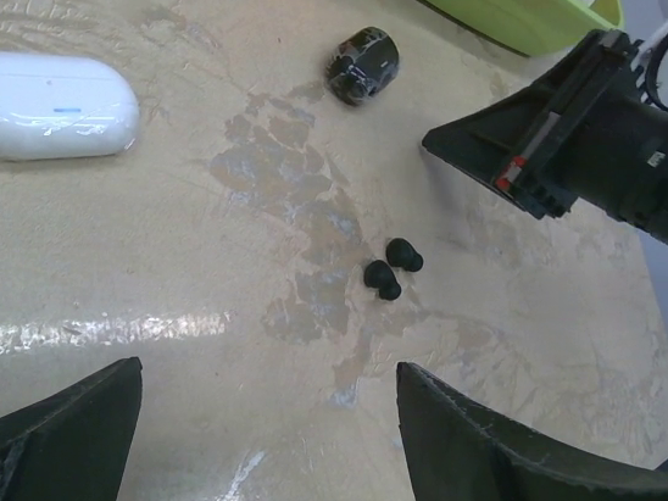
Relative to the gripper, the shut white charging case @ (45, 105) is on the left.
Along the gripper's pointing direction, the dark shiny case @ (365, 63) lies ahead of the fingertips by 8.9 inches.
Along the tool axis, the shut white charging case @ (45, 105) sits beyond the tool tip by 3.5 inches.
